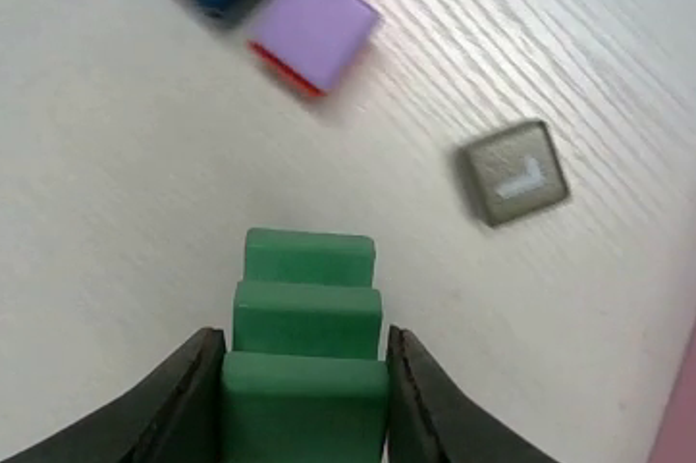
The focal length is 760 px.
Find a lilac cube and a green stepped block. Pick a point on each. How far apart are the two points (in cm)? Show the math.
Lilac cube: at (315, 24), depth ≈ 23.4 cm
Green stepped block: at (297, 319), depth ≈ 15.0 cm
Gap in the image plane ≈ 8.5 cm
Depth gap = 23.4 − 15.0 = 8.4 cm
Straight-line distance = √(gap in the image plane² + depth gap²) = √(8.5² + 8.4²) = 12.0 cm
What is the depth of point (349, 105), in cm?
28.1
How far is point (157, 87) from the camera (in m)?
0.28
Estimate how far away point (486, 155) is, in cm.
25.2
